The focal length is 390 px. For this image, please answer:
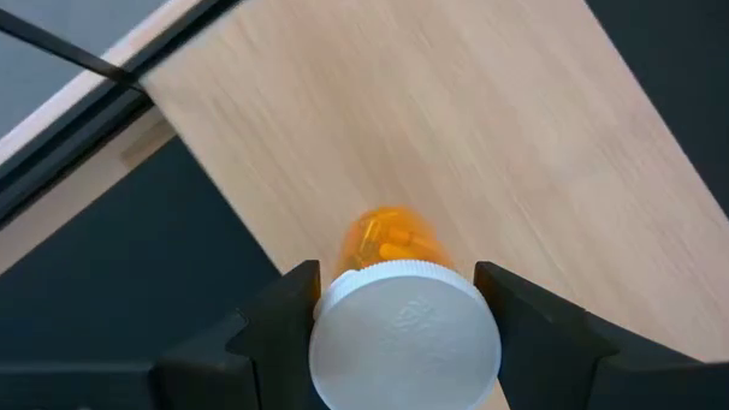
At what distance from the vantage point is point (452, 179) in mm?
190

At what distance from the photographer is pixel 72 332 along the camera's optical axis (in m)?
0.239

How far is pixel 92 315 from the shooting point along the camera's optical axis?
9.38 inches

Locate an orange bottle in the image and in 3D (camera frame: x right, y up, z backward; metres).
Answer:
(390, 236), at (0.008, -0.010, -0.121)

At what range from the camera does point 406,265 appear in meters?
0.085

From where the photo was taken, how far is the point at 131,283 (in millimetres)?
236

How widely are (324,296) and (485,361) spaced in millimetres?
38

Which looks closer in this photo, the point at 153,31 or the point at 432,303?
the point at 432,303

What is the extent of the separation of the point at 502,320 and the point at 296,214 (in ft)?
0.407

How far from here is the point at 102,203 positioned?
0.765ft

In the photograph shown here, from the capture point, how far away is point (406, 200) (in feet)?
0.624

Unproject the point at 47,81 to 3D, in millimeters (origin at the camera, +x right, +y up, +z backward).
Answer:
(-181, 71, -220)

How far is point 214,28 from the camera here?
0.613ft

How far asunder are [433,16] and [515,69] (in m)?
0.046

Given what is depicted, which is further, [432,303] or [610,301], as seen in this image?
[610,301]

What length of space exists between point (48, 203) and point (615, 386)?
0.291m

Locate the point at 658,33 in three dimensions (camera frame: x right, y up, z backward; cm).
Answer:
(17.2, 10.1, -22.7)

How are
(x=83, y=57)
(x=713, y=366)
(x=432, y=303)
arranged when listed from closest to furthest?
(x=713, y=366) → (x=432, y=303) → (x=83, y=57)
